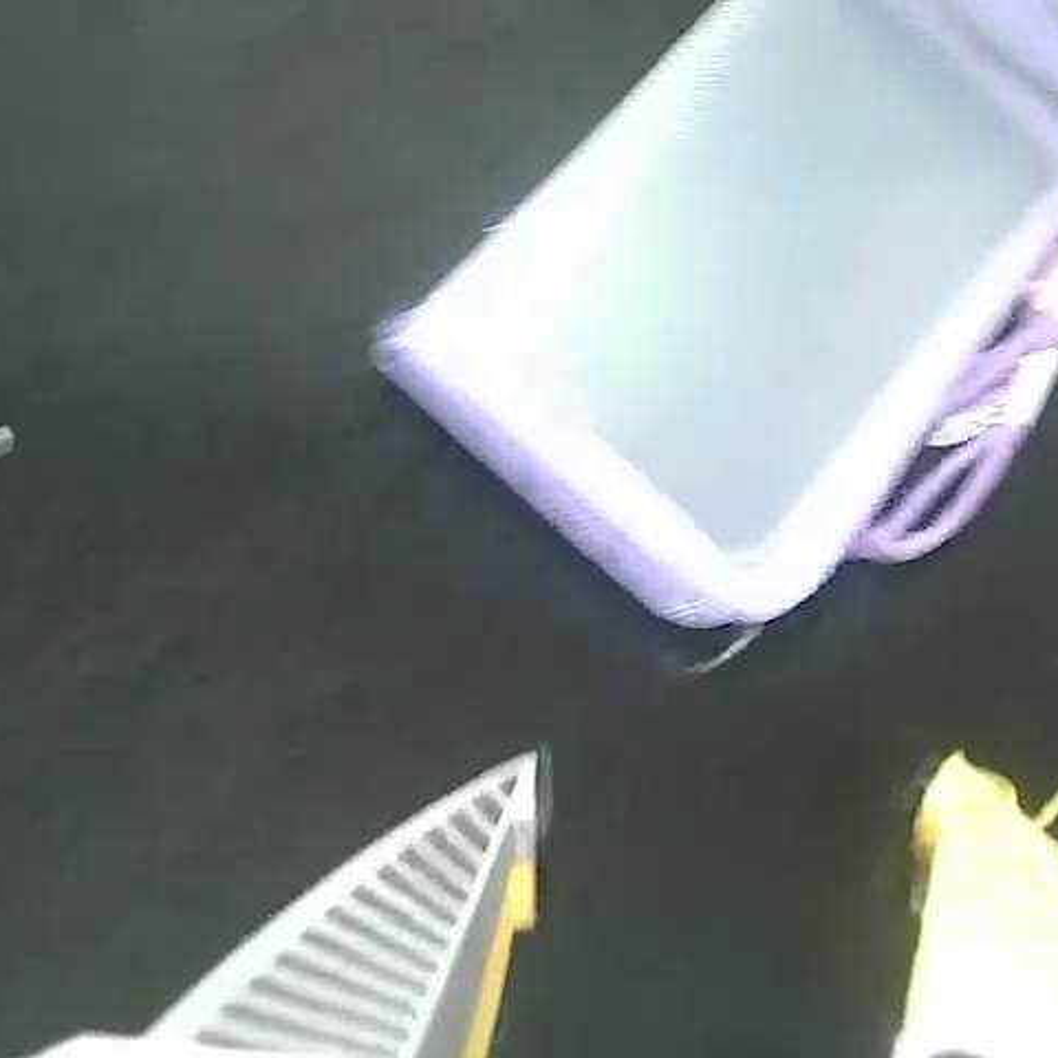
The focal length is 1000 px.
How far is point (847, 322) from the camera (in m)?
0.280
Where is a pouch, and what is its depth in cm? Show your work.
Pixel: (781, 287)
Opposite edges: (628, 97), (1000, 479)
Size in pixels = sqrt((1000 - 628)**2 + (479 - 97)**2) = 533 px
True size ~ 15.0 cm
Depth = focal length * true size / size in pixels = 1000 * 15.0 / 533 = 28.1 cm
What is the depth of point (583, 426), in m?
0.253
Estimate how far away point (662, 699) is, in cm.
26.2
